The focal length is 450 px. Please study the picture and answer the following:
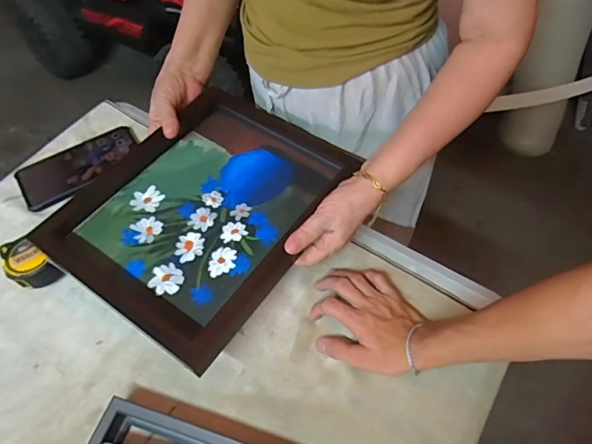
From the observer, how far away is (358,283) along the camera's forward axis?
52.2 centimetres

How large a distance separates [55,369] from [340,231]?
357mm

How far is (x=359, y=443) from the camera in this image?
467 millimetres

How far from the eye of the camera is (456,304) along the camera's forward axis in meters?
0.533

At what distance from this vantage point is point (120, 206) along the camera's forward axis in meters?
0.574

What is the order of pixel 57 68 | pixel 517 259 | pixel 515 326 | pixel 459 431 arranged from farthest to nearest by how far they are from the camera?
1. pixel 57 68
2. pixel 517 259
3. pixel 459 431
4. pixel 515 326

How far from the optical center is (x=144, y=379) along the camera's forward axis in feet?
1.711

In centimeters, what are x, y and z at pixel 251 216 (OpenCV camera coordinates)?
(-5.4, -0.6, 55.6)

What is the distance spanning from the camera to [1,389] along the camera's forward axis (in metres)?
0.521

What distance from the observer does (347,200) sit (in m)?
0.485

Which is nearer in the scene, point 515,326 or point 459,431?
point 515,326

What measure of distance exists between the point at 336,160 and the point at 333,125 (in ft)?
0.187

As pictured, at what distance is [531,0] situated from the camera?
42.9 centimetres

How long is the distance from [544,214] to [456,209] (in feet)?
0.971

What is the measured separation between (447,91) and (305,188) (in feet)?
0.676

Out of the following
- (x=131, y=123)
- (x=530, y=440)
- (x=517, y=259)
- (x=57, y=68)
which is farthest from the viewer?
(x=57, y=68)

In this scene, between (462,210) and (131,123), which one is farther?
(462,210)

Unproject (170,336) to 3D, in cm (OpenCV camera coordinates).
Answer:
(-12.1, 11.1, 44.9)

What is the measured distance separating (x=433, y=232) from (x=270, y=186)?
95.9 cm

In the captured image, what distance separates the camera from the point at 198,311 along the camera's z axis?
1.616ft

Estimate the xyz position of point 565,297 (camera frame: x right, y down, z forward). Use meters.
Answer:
(0.208, 0.059, 0.335)

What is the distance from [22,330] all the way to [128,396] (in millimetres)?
157

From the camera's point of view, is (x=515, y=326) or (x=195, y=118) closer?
(x=515, y=326)
